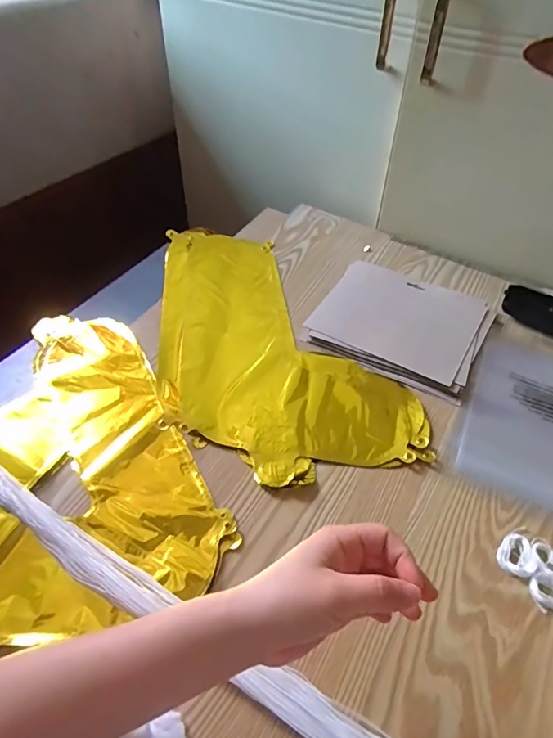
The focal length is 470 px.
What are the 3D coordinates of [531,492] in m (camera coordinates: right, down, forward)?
(0.253, 0.122, 0.470)

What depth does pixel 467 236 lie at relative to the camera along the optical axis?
717 millimetres

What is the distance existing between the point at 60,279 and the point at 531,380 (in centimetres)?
93.4

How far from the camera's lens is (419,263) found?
0.73 metres

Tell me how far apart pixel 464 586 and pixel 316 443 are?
184mm

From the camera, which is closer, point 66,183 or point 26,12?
point 26,12

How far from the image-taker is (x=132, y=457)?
47.6 centimetres

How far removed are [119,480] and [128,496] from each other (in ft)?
0.07

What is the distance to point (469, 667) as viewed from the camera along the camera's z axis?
1.196 ft

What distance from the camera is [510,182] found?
66.1 cm

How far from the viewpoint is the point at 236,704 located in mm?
344

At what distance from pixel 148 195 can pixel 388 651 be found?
3.844 feet

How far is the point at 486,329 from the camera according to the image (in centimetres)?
61.9

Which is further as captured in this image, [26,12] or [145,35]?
[145,35]

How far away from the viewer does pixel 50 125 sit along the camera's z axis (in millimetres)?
1009

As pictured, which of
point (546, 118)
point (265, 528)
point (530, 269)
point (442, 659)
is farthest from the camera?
point (530, 269)

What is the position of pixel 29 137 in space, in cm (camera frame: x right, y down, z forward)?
(-51.2, -47.9, 98.0)

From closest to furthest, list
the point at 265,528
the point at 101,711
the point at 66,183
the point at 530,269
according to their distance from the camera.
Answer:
the point at 101,711 < the point at 265,528 < the point at 530,269 < the point at 66,183

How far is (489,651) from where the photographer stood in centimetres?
37.3

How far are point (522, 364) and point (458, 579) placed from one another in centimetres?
29.5

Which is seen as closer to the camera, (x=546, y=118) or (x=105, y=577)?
(x=105, y=577)

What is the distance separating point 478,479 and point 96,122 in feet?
3.69

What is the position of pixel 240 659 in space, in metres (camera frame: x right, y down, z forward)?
(-0.021, 0.170, 0.278)
